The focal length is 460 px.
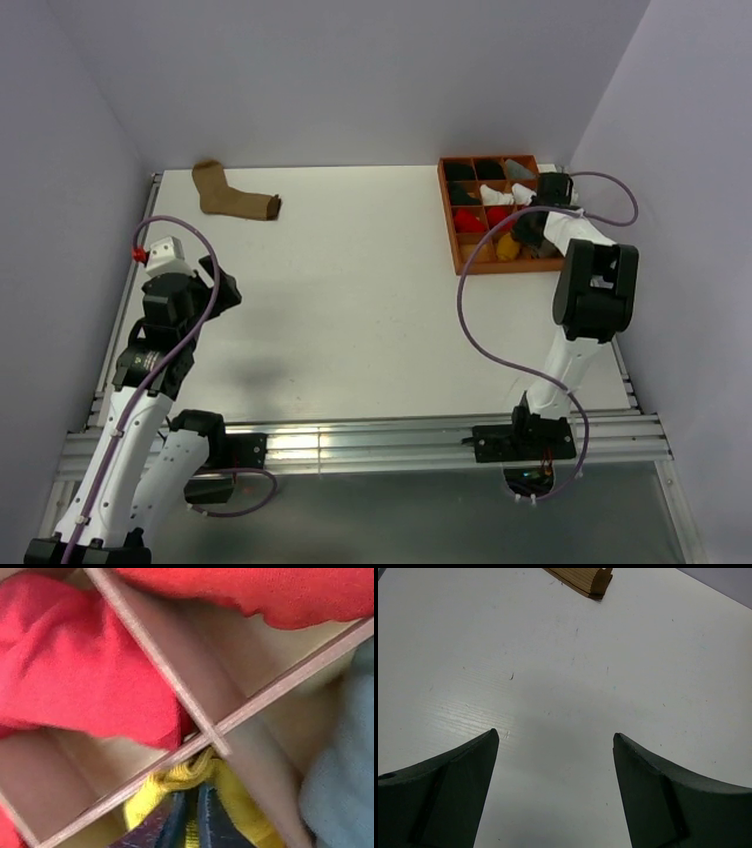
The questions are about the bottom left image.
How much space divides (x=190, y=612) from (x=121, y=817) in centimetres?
9.3

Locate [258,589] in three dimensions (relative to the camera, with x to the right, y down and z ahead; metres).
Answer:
(0.020, -0.032, 0.125)

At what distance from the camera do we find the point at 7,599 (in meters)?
0.156

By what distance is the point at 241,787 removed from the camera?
0.144m

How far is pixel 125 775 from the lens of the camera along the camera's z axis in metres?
0.201

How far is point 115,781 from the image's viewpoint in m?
0.204

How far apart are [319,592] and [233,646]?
0.056 metres

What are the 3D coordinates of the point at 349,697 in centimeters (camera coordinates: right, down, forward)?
(4.9, -0.3, 13.6)

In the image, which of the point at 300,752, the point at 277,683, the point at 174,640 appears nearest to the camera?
the point at 277,683

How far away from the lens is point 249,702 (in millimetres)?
132

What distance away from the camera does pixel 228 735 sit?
137mm

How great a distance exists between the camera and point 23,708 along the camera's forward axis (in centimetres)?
15.8

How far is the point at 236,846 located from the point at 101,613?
3.92 inches

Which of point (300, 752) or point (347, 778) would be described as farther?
point (300, 752)

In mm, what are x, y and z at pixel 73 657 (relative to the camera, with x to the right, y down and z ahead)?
(-37, -16, 151)

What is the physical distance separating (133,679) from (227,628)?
0.044m

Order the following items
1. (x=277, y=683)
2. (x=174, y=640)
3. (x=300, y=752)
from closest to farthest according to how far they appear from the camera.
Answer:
(x=277, y=683) < (x=174, y=640) < (x=300, y=752)

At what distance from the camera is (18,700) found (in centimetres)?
15.6

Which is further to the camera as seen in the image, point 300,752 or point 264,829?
point 300,752

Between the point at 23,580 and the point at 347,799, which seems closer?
the point at 347,799

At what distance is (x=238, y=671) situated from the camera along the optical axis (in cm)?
17.2

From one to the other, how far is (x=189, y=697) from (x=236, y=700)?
1.35 inches

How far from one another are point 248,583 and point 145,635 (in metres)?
0.033
